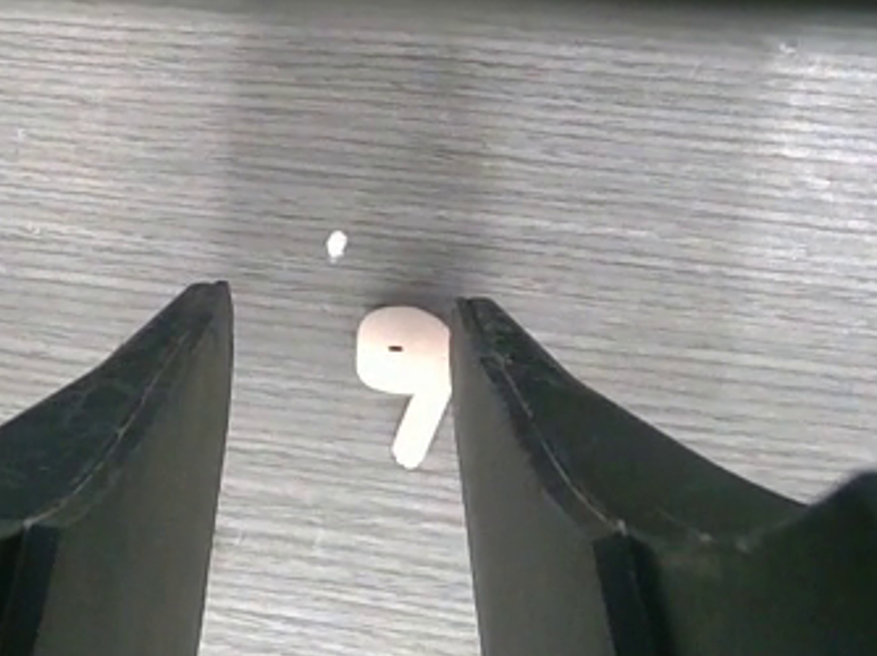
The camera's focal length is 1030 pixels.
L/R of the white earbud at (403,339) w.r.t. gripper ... right
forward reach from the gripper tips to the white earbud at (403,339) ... 1.0 centimeters
